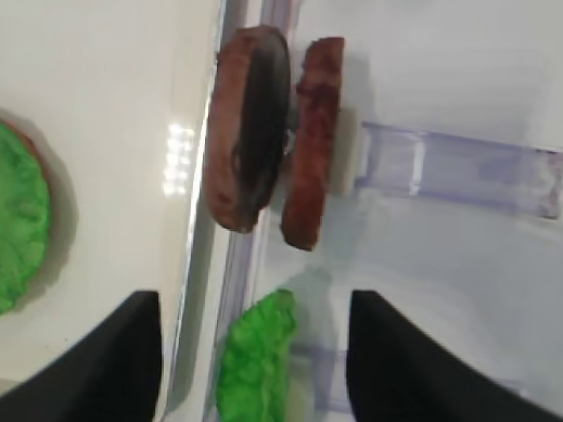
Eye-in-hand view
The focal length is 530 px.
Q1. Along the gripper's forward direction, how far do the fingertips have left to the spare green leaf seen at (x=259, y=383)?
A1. 0.124 meters

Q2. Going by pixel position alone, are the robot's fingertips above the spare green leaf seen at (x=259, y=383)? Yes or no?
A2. yes

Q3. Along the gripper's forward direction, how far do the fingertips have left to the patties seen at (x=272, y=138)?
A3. 0.139 meters

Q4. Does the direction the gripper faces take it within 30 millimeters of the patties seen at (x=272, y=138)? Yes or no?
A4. yes

